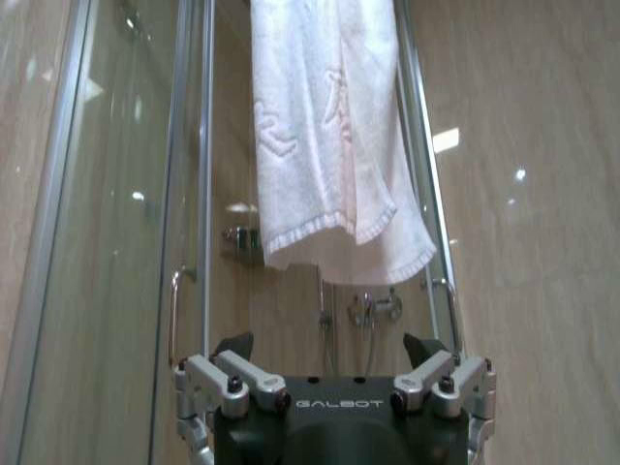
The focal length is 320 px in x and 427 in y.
camera-to-hanging towel @ (329, 145) distance: 48 cm
range pixel (344, 314) to the hanging towel @ (329, 145): 87 cm
farther object (pixel (195, 444) | pixel (571, 372)): Pixel (571, 372)
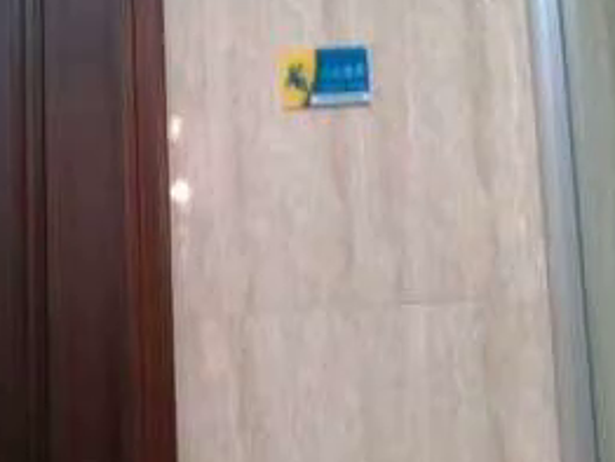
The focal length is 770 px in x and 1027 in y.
camera-to-beige tiled wall @ (360, 273) distance: 102 cm
range pixel (343, 80) to the beige tiled wall @ (360, 273): 20 cm
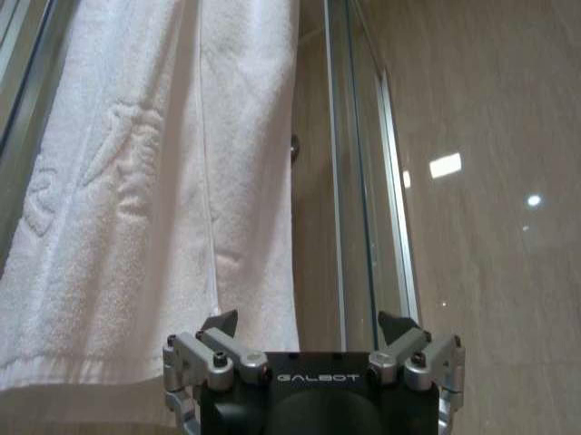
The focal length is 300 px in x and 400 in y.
camera-to-pixel (397, 50) distance: 111 cm
range pixel (487, 146) to pixel (78, 166): 97 cm
